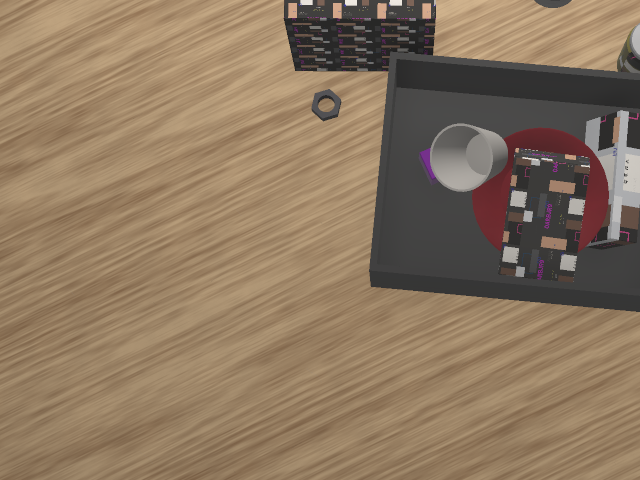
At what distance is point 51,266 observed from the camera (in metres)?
2.745

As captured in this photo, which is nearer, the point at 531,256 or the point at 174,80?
the point at 531,256

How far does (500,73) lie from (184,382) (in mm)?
619

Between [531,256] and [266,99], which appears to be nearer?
[531,256]

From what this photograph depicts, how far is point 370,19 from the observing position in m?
2.489

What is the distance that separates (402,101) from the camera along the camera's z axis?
9.049 ft

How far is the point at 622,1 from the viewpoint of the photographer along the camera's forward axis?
2771 millimetres

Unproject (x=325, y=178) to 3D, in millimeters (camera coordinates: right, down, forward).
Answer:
(8, -88, 2749)

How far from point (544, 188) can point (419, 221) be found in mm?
246

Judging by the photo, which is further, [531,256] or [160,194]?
[160,194]

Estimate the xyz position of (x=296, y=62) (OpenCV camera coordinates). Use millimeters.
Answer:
(-33, -251, 2722)

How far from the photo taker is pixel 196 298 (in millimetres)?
2730

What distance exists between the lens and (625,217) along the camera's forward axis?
2.624m

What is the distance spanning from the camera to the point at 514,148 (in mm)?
2635

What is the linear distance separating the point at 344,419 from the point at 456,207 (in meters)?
0.340

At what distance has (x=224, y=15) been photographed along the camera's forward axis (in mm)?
2791

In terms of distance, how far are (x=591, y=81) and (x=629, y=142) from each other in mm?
102

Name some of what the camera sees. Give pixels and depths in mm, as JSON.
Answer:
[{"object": "nut", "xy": [322, 96], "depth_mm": 2749}]
